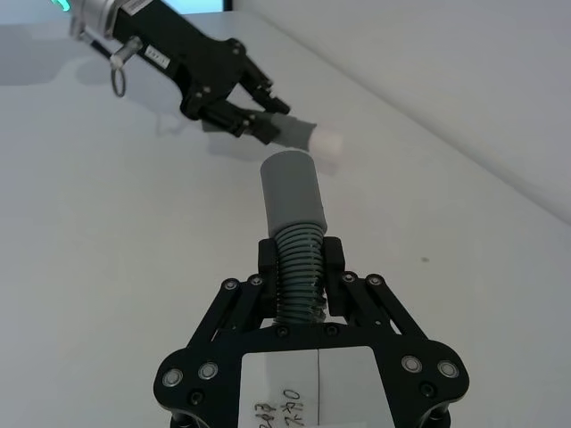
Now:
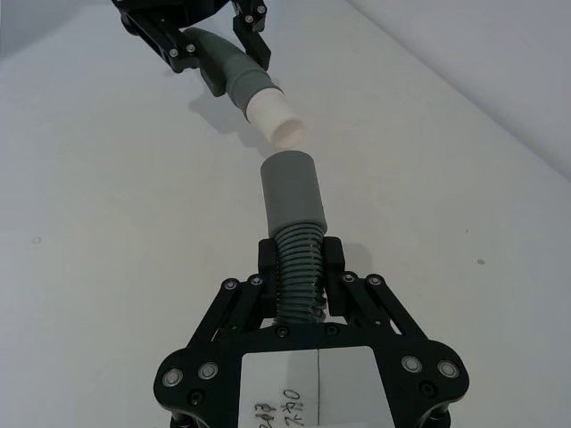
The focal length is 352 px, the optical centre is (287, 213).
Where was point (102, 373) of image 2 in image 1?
[61, 413]
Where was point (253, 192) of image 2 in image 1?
[208, 217]
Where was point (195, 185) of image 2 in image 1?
[150, 217]
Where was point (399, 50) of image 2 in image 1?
[337, 77]
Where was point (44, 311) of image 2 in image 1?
out of view
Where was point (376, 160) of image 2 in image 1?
[322, 178]
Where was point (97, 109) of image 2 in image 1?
[47, 151]
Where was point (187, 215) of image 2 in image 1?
[144, 246]
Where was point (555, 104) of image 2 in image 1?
[475, 116]
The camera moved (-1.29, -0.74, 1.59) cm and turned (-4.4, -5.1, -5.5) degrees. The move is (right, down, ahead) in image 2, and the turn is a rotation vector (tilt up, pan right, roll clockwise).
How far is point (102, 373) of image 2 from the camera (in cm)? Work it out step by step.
Same point in image 1: (61, 413)
Lens distortion: small
Corrected for the turn = (61, 413) rotated by (4.4, 5.1, 5.5) degrees = (95, 351)
Disparity in y = 351 - 373 = -22 px
Pixels from centre = 351 - 213 = 138 px
Depth = (focal length · move down - pixels from centre · move ahead) / disparity = (352 · (-0.74) - 138 · 1.59) / (-22) = (-260.48 - 219.42) / (-22) = -479.9 / (-22) = 21.8 cm
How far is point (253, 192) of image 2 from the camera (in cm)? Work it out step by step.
Same point in image 1: (208, 217)
Lens distortion: small
Corrected for the turn = (208, 217) rotated by (4.4, 5.1, 5.5) degrees = (241, 184)
Disparity in x = 241 - 253 = -12 px
Pixels from centre = 241 - 287 = -46 px
Depth = (focal length · move right - pixels from centre · move ahead) / disparity = (352 · (-1.29) - (-46) · 1.59) / (-12) = (-454.08 - (-73.14)) / (-12) = -380.94 / (-12) = 31.7 cm
